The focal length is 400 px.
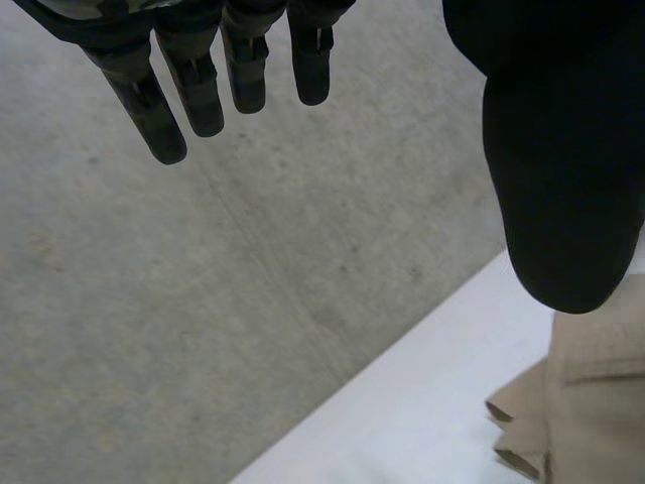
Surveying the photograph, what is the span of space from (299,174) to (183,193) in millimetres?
187

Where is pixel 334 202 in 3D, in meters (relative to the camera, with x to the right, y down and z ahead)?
(0.018, -0.074, 0.675)

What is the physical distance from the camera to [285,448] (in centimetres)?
54.4

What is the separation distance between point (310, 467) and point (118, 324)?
0.318 m

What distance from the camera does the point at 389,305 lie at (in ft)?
2.222

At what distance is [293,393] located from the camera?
603 mm

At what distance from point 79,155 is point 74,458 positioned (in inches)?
15.95

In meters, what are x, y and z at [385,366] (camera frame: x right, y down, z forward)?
(0.094, 0.183, 0.597)

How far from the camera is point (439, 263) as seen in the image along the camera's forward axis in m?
0.723

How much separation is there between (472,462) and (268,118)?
1.835 ft

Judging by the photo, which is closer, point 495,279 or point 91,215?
point 91,215

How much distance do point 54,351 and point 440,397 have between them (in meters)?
0.487

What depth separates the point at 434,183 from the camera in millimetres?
747

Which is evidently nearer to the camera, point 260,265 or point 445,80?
point 260,265

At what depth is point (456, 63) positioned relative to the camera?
2.660ft

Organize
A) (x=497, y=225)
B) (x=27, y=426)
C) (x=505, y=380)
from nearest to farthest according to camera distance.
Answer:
(x=505, y=380)
(x=27, y=426)
(x=497, y=225)

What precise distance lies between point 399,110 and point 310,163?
216 mm

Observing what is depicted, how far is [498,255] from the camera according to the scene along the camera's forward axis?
0.767 metres

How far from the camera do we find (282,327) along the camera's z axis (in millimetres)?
613

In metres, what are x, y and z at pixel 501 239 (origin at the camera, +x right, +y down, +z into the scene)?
(0.351, -0.012, 0.778)

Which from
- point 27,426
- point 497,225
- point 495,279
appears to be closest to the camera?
point 27,426

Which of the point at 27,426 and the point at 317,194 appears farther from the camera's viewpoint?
the point at 317,194

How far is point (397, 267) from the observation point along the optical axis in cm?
69.3
